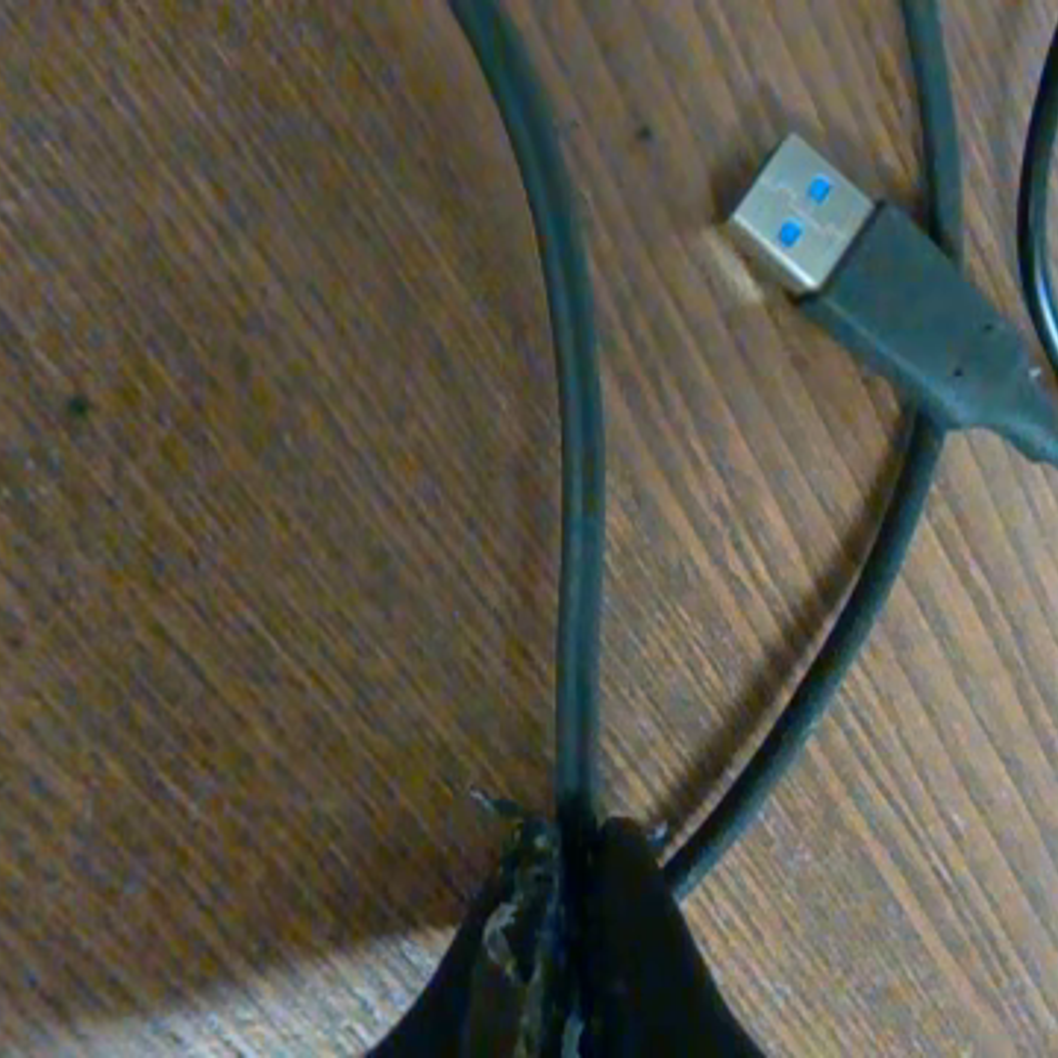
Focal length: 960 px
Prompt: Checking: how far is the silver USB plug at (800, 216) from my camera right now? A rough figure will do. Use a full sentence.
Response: As far as I can tell, the silver USB plug at (800, 216) is 10 cm from the camera.

